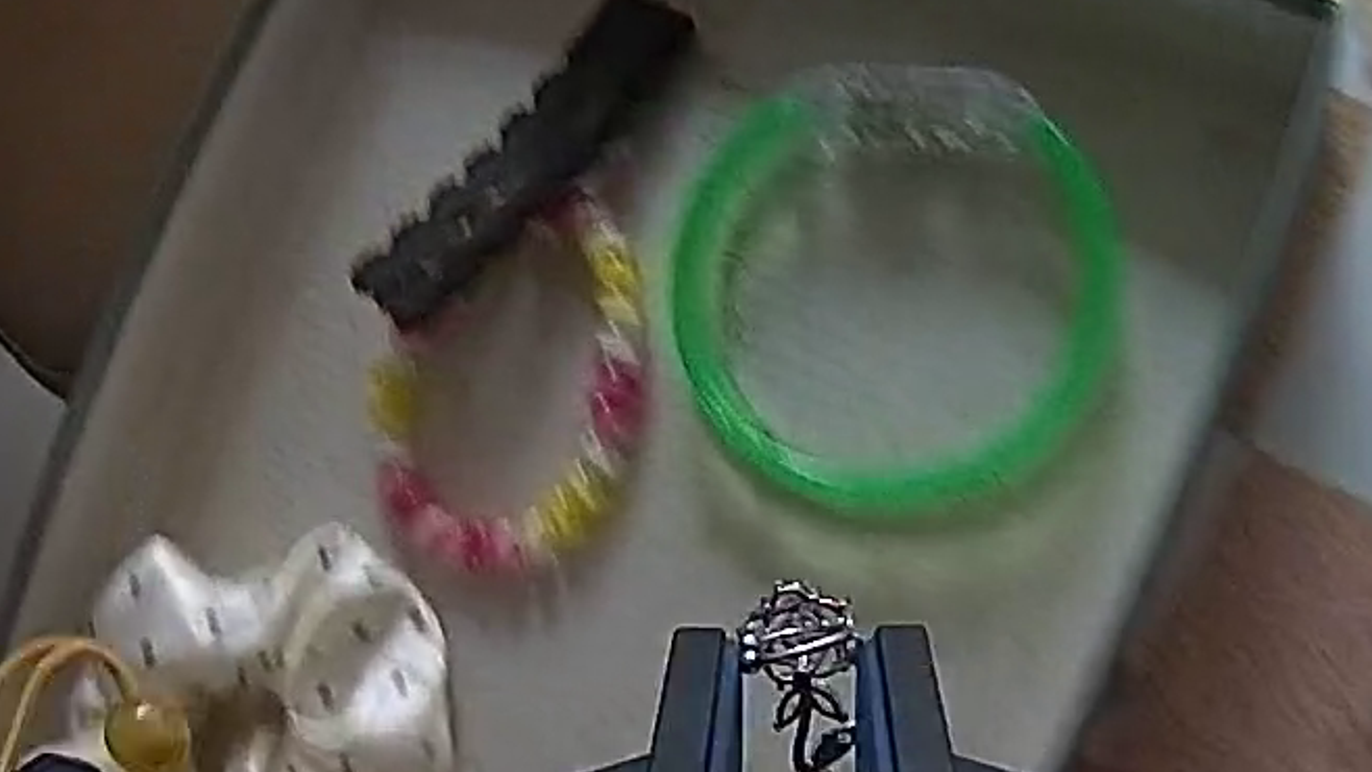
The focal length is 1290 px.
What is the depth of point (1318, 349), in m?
0.201
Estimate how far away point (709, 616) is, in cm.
22.2
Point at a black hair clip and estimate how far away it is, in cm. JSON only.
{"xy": [618, 59], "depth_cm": 24.1}
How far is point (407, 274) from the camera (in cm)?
23.4
